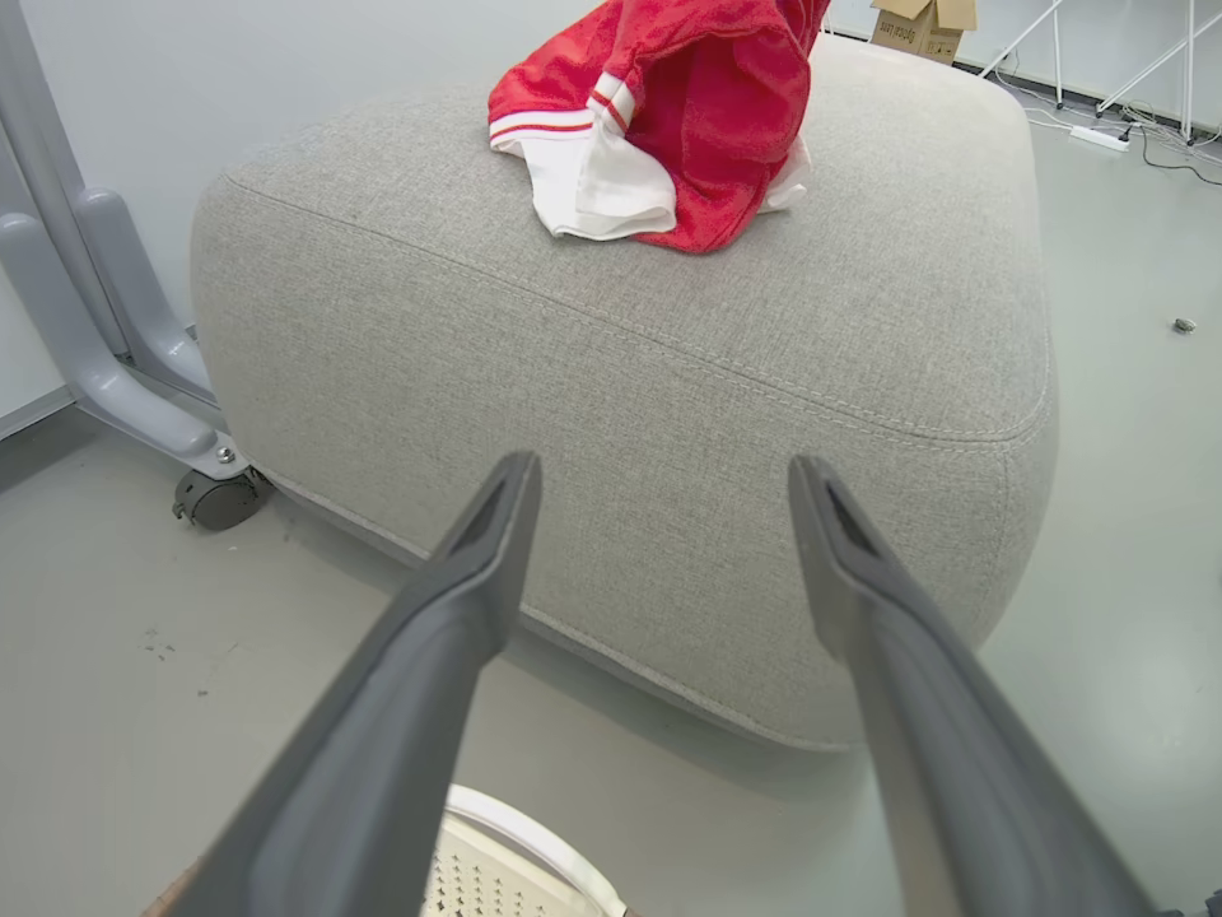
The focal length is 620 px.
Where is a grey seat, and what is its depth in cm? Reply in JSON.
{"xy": [660, 355], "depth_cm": 29.6}
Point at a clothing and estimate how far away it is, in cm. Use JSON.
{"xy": [671, 121], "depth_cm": 30.7}
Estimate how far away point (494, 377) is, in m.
0.319
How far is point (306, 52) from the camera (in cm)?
65.0
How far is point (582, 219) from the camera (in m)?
0.316
